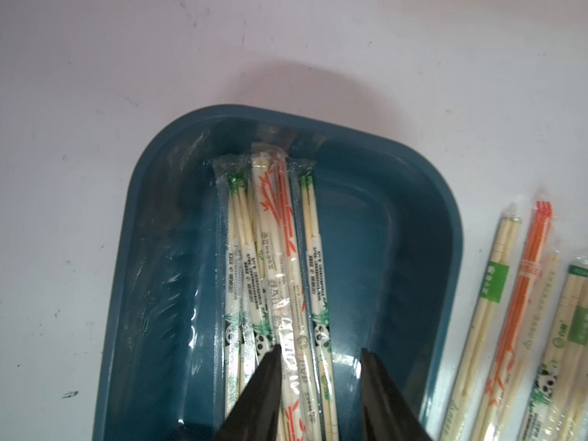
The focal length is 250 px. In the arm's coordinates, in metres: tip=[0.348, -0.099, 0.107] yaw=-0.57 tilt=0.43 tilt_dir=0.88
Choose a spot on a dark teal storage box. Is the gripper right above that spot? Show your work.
Dark teal storage box: at (386, 205)
Where the gripper would land: (310, 291)
Error right in the image ≈ 0.055 m
Error up in the image ≈ 0.059 m
Image right, in the arm's axes = (cos(yaw), sin(yaw)) = (cos(-0.57), sin(-0.57)) = (0.842, -0.540)
Image up, in the arm's axes = (-sin(yaw), cos(yaw)) = (0.540, 0.842)
Move = error right · image right + error up · image up = 0.055 · (0.842, -0.540) + 0.059 · (0.540, 0.842) = (0.078, 0.020) m
Goal = tip + move = (0.348, -0.099) + (0.078, 0.020) = (0.426, -0.079) m
Length of the move = √(0.078² + 0.020²) = 0.081 m
Lined up (within 0.02 m)? 0.081 ≥ 0.02, so no
